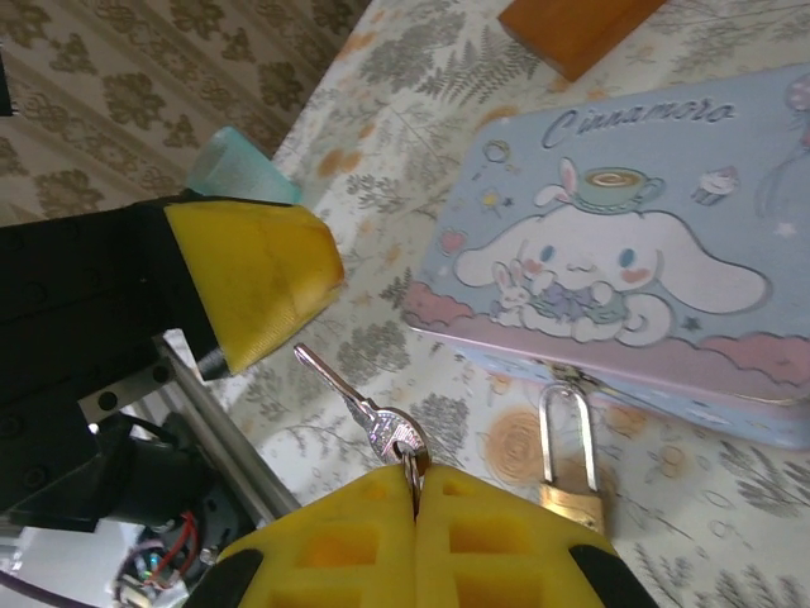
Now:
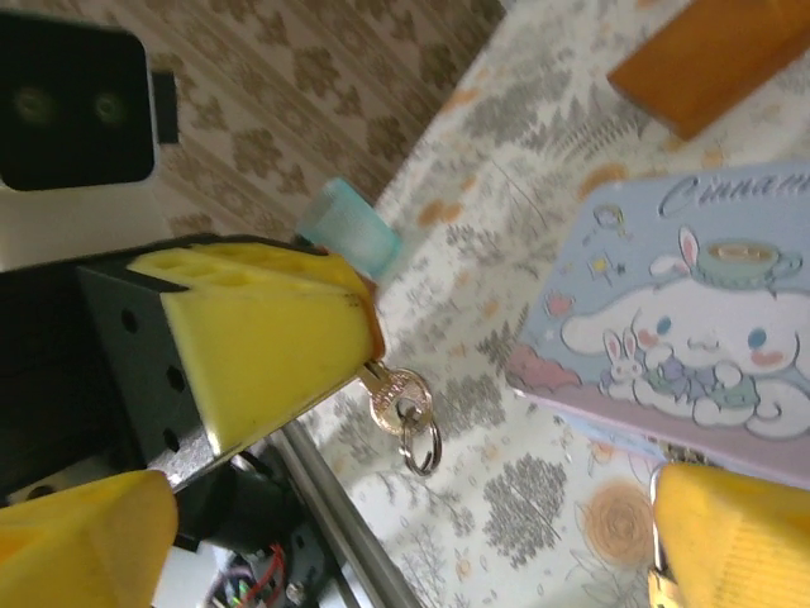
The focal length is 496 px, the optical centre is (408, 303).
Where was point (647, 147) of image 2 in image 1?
[537, 89]
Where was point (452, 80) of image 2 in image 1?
[348, 24]
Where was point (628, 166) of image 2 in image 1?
[519, 107]
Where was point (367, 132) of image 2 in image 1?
[260, 79]
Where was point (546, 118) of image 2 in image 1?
[441, 62]
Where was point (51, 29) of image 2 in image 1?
moved
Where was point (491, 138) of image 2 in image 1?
[389, 84]
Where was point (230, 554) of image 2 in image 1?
[140, 528]
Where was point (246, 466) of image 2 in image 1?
[148, 437]
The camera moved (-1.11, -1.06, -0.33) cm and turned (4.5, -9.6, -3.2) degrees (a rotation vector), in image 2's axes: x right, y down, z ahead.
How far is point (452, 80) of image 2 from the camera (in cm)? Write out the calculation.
Same point in image 1: (348, 24)
Lens distortion: small
Corrected for the turn = (348, 24) rotated by (-4.5, 9.6, 3.2) degrees = (446, 74)
Disparity in x = 446 − 452 = -6 px, too small to triangulate
Estimated depth ≈ 78.2 cm
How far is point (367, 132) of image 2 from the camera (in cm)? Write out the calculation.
Same point in image 1: (260, 79)
Lens distortion: small
Corrected for the turn = (260, 79) rotated by (-4.5, 9.6, 3.2) degrees = (361, 126)
Disparity in x = 361 − 367 = -6 px, too small to triangulate
Estimated depth ≈ 73.7 cm
